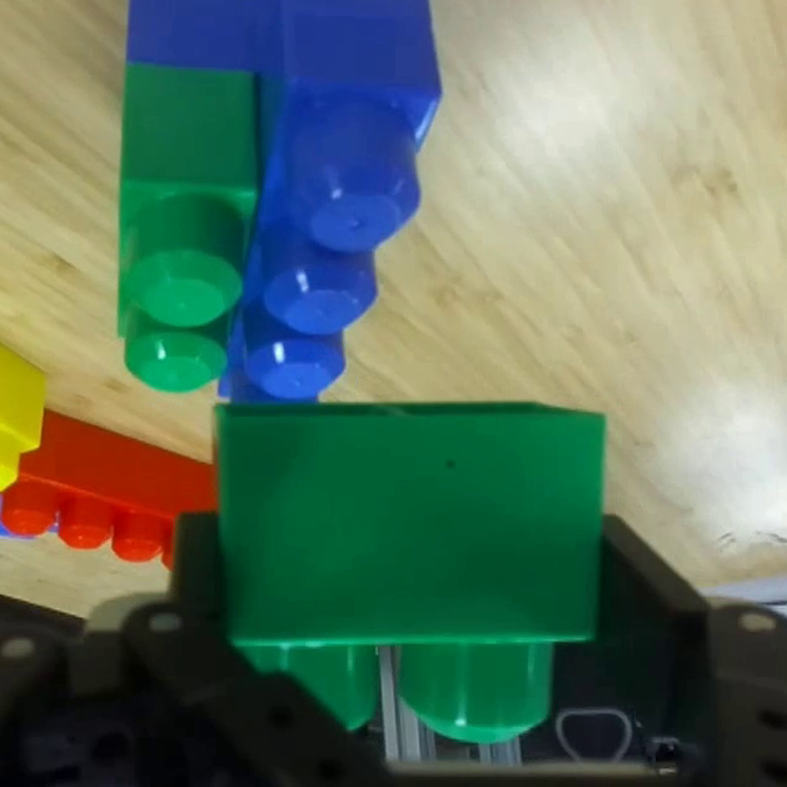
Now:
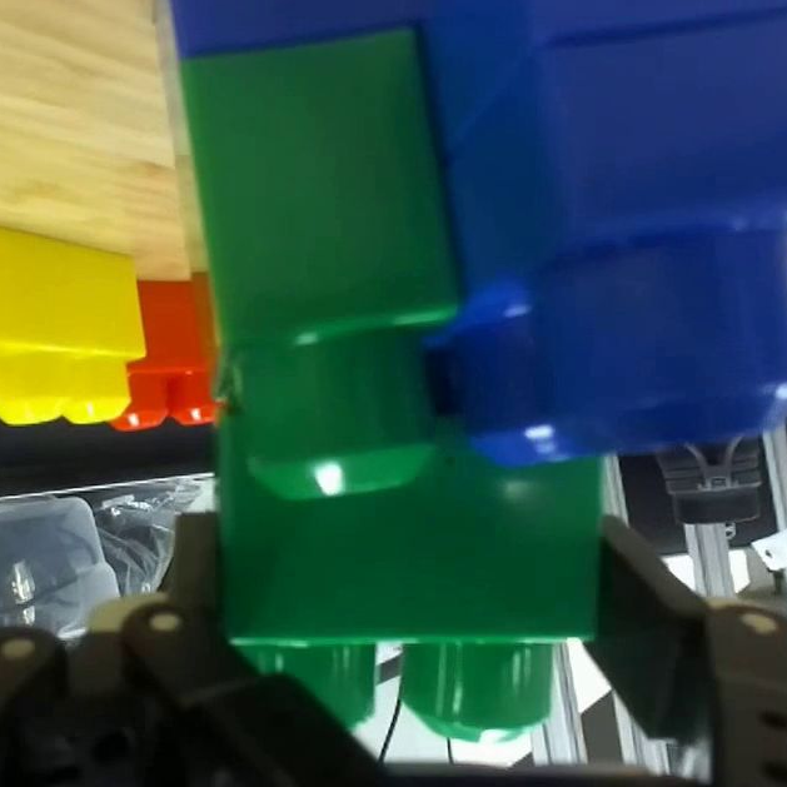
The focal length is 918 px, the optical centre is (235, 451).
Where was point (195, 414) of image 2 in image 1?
[81, 538]
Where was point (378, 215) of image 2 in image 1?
[126, 124]
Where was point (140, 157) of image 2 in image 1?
[54, 249]
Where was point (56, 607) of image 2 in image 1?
out of view
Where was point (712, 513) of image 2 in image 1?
out of view
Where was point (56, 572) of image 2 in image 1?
out of view
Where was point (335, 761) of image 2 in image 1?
on the gripper
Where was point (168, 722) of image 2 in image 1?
on the gripper
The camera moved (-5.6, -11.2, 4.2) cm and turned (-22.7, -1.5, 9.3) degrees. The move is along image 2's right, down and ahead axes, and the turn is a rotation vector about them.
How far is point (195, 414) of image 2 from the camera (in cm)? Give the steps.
Match in image 1: (81, 538)
Lens distortion: small
With the camera's turn undone = (81, 538) rotated by (22.7, 1.5, -9.3) degrees = (87, 191)
Disparity in y = 191 - 414 = -223 px
Pixels from centre = 191 - 451 = -260 px
Depth = (focal length · move down - pixels from centre · move ahead) / disparity = (918 · (-11.2) - (-260) · 4.2) / (-223) = (-10281.6 - (-1092)) / (-223) = -9189.6 / (-223) = 41.2 cm
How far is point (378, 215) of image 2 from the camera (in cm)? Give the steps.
Match in image 1: (126, 124)
Lens distortion: small
With the camera's turn undone = (126, 124) rotated by (22.7, 1.5, -9.3) degrees = (25, -350)
Disparity in y = -350 - 215 = -565 px
Pixels from centre = -350 - 451 = -801 px
Depth = (focal length · move down - pixels from centre · move ahead) / disparity = (918 · (-11.2) - (-801) · 4.2) / (-565) = (-10281.6 - (-3364.2)) / (-565) = -6917.4 / (-565) = 12.2 cm
